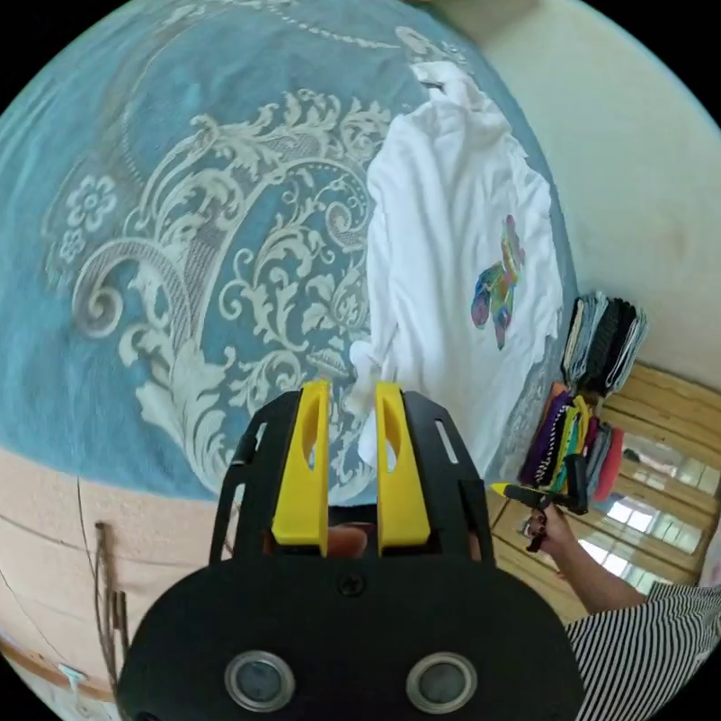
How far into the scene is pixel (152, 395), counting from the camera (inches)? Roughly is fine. 5
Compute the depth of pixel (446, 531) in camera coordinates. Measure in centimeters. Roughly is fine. 6
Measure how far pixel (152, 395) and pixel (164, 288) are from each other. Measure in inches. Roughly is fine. 3
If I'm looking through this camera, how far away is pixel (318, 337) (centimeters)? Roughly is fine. 20
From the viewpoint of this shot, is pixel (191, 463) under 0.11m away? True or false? False.
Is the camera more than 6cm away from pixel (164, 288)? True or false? True.
